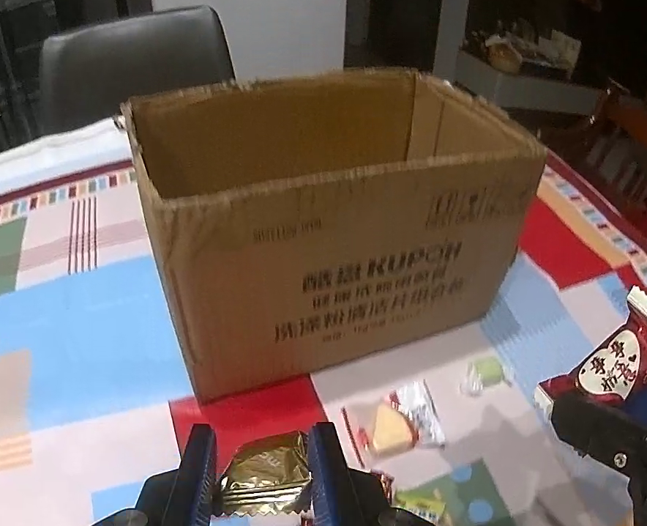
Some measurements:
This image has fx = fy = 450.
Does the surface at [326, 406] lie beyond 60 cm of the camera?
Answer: No
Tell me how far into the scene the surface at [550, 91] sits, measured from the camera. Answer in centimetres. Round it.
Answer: The surface at [550, 91] sits about 220 cm away.
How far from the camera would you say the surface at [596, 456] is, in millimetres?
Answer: 120 mm.
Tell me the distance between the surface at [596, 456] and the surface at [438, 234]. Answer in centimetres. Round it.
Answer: It comes to 15 cm.
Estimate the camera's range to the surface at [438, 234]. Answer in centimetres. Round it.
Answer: Depth: 25 cm.
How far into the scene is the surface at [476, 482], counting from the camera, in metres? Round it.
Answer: Roughly 0.25 m.
